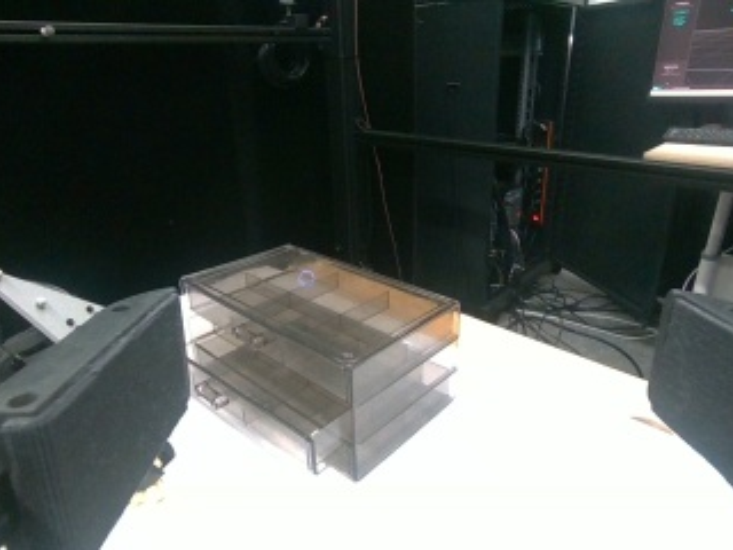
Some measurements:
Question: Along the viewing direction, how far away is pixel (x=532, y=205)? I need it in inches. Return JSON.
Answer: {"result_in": 89.1}

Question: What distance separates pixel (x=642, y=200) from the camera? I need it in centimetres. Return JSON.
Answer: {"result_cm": 178.3}

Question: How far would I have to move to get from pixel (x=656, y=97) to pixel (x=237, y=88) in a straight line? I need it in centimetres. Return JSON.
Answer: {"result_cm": 115.8}

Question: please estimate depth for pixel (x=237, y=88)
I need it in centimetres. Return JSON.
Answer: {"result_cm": 121.3}

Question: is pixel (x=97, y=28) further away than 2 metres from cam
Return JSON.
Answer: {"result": false}

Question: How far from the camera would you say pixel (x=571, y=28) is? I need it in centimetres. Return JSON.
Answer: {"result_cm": 199.4}

